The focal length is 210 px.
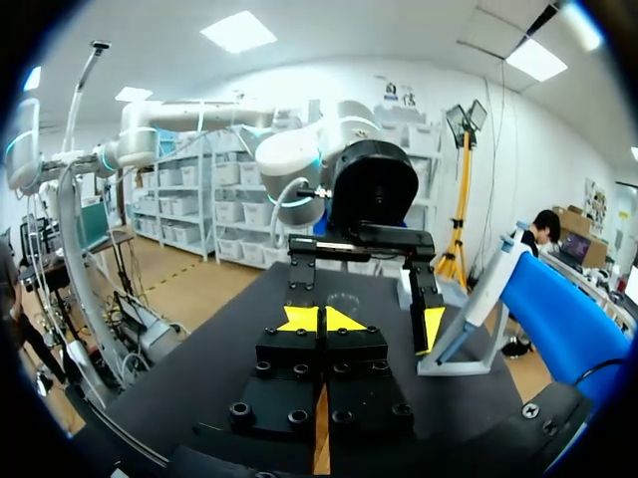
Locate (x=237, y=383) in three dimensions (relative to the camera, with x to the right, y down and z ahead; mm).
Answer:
(-144, 255, 265)

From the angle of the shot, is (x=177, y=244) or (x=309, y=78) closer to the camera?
(x=309, y=78)

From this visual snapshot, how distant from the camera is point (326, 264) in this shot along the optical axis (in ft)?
6.717

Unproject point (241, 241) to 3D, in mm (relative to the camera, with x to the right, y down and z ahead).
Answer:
(-898, 99, 2200)

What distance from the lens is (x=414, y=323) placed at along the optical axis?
0.152 meters

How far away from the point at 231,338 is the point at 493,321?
85.66 inches

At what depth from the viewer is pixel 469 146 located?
1.360m

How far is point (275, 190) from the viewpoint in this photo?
1.078ft

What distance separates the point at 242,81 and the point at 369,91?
179.3 centimetres

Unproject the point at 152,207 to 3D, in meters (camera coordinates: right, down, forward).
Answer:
(-2.890, -0.420, 2.666)

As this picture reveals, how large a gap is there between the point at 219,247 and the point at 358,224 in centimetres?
249.5

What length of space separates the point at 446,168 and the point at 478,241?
0.955 m

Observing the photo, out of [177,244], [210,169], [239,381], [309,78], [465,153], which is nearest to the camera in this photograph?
[239,381]

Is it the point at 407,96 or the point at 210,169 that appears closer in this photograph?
the point at 407,96

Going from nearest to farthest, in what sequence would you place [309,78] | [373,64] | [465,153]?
[465,153] → [373,64] → [309,78]

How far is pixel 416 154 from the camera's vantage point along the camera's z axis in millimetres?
1575

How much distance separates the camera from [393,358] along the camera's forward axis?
0.343 metres

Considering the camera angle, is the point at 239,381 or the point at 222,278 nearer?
the point at 239,381

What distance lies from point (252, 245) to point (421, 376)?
207.0 centimetres

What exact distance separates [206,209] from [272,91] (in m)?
1.773

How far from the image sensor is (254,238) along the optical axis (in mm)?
2335

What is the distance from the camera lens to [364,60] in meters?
1.856

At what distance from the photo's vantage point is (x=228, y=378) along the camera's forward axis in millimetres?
271
